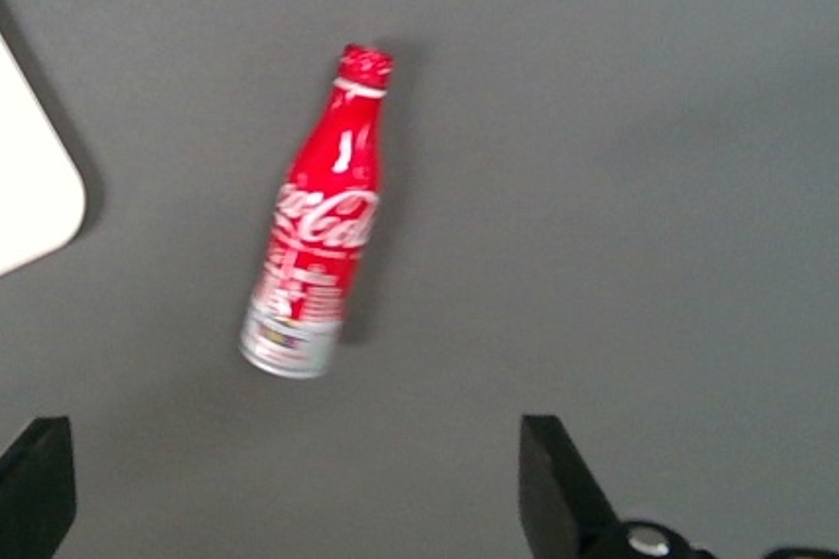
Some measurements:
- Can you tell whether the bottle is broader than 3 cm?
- Yes.
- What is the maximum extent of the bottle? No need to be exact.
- Approximately 19 cm.
